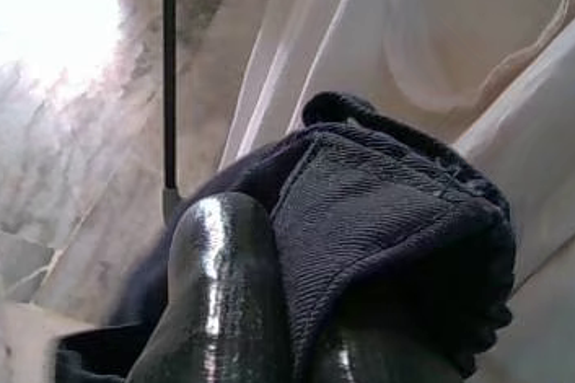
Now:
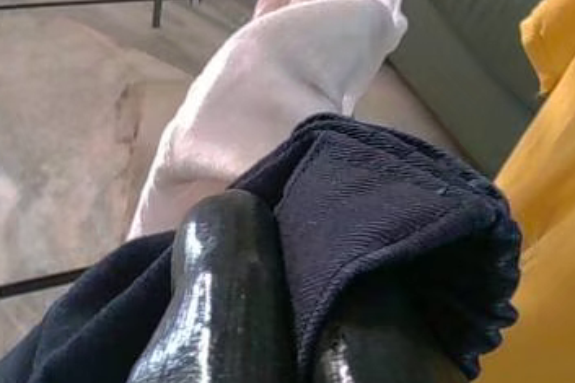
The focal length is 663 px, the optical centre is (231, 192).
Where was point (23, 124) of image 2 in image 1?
[241, 79]
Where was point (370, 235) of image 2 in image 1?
on the gripper
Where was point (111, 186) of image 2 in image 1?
hidden
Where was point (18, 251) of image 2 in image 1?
hidden
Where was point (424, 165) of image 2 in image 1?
on the gripper
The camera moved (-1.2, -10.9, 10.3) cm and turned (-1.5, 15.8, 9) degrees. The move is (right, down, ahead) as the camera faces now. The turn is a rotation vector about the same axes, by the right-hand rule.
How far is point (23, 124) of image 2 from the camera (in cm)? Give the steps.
In image 1: (241, 79)
Lens distortion: small
Corrected for the turn = (241, 79) rotated by (1.5, -15.8, -9) degrees = (34, 71)
Shift in y = 71 - 124 = -53 px
Pixels from centre = 71 - 192 = -121 px
Depth = (focal length × move down - pixels from centre × move ahead) / shift = (663 × (-10.9) - (-121) × 10.3) / (-53) = (-7226.7 - (-1246.3)) / (-53) = -5980.4 / (-53) = 112.8 cm
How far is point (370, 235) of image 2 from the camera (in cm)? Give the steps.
In image 1: it moves with the camera, so can't triangulate
Depth ≈ 6.7 cm
